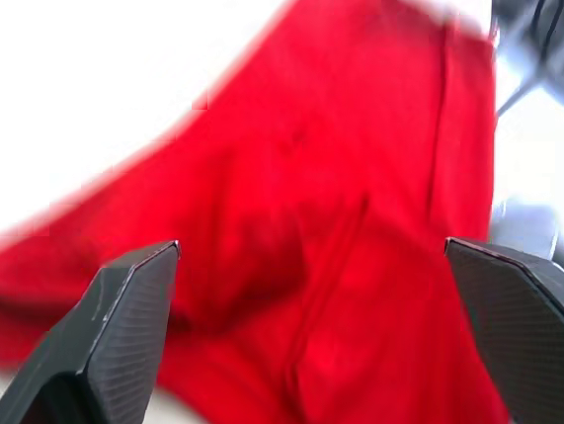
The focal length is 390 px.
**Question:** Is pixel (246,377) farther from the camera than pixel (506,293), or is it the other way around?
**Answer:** pixel (246,377)

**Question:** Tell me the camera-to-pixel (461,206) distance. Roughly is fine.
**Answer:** about 9 inches

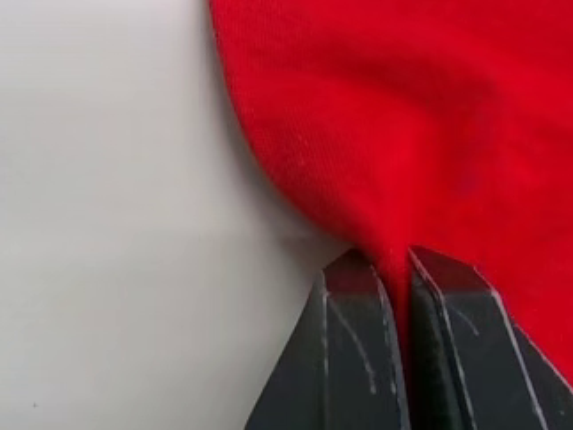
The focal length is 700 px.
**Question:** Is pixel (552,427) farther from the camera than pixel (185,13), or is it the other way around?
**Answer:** pixel (185,13)

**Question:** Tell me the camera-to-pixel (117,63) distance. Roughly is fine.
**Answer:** about 5 inches

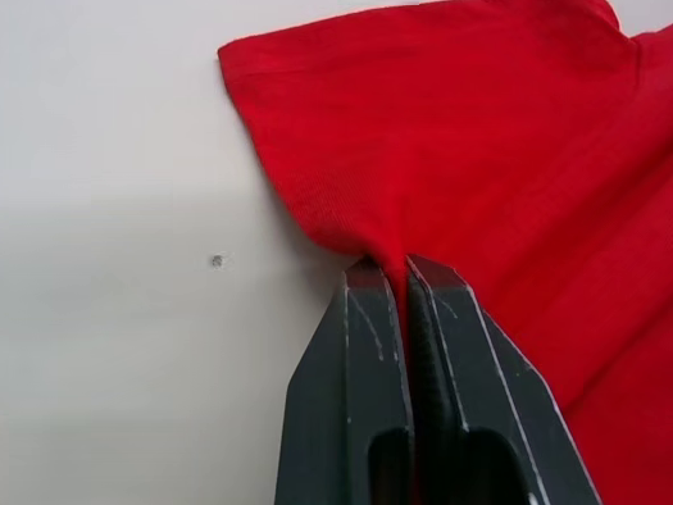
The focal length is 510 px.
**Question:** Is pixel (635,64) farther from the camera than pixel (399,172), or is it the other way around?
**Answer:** pixel (635,64)

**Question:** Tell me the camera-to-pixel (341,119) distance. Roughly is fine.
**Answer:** about 5 inches

